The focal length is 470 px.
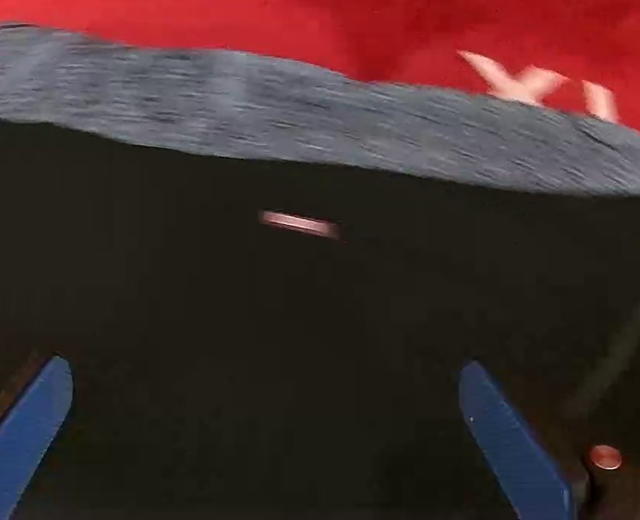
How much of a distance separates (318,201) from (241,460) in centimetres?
8.8

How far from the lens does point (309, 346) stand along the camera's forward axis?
0.457 ft

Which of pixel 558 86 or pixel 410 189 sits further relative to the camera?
pixel 558 86

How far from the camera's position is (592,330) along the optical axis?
15.4 cm

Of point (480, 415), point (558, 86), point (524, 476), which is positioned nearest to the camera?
point (524, 476)

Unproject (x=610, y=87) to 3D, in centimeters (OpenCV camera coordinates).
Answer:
(16.8, -9.0, 21.2)

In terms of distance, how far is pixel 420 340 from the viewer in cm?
14.5

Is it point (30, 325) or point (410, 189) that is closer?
point (30, 325)

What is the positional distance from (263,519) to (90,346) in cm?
7.3

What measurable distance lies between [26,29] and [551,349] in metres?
0.239

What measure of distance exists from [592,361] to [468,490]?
6.6cm

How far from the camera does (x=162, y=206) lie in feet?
0.474

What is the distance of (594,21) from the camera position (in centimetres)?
21.2

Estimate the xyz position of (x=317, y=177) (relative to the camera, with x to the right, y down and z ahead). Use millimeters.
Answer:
(-1, -29, 160)

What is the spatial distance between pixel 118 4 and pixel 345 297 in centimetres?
17.0

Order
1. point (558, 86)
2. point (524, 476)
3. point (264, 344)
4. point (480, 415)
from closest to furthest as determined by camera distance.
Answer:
point (524, 476) → point (480, 415) → point (264, 344) → point (558, 86)

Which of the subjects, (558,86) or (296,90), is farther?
(558,86)

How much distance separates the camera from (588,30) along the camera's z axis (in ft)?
0.709

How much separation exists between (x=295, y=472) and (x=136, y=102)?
0.137m

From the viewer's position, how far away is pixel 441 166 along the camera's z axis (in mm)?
168

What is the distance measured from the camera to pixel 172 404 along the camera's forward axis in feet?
0.412

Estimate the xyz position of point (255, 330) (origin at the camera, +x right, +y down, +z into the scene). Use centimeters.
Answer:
(-1.9, 2.2, 13.8)

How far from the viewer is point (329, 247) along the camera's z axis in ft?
0.498
